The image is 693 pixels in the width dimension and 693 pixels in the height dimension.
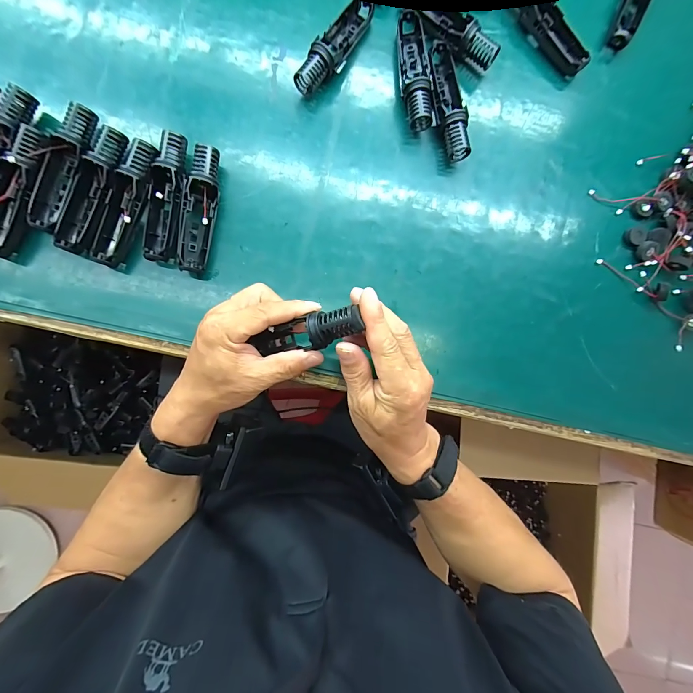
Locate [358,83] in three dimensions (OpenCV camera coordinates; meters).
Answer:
(0.014, -0.289, 0.367)

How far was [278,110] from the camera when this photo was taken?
35.8 centimetres

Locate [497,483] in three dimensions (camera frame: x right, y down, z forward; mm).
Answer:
(458, 414, 1013)

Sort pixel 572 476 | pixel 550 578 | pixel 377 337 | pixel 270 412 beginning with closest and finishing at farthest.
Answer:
pixel 377 337 < pixel 550 578 < pixel 270 412 < pixel 572 476

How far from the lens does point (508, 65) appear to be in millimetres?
384

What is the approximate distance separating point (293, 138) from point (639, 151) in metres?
0.395

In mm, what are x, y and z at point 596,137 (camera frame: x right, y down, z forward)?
(286, -240, 384)

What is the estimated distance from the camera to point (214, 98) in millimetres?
350

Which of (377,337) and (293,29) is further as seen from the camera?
(293,29)

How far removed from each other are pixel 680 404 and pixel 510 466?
591mm

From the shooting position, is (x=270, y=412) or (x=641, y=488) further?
(x=641, y=488)

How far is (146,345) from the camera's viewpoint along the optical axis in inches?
13.07

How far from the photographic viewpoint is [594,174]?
0.382 m

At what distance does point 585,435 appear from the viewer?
36.7cm

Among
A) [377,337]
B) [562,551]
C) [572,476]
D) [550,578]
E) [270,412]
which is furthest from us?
[562,551]

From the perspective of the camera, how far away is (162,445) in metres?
0.283

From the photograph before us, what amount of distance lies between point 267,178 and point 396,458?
30.9 centimetres

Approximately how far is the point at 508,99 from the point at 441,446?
390mm

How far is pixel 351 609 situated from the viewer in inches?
9.11

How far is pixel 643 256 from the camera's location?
37.2cm

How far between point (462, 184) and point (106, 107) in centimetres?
37.9

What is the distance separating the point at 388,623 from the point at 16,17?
2.131 ft

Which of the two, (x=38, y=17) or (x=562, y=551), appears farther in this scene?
(x=562, y=551)
